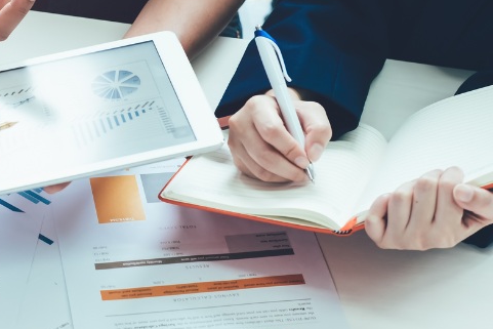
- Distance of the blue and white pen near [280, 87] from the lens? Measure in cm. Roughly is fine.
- It's roughly 87 centimetres from the lens.
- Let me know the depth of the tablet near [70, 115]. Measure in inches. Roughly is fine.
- It's about 34 inches away.
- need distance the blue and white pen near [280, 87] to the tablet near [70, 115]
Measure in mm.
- Estimated: 157 millimetres.
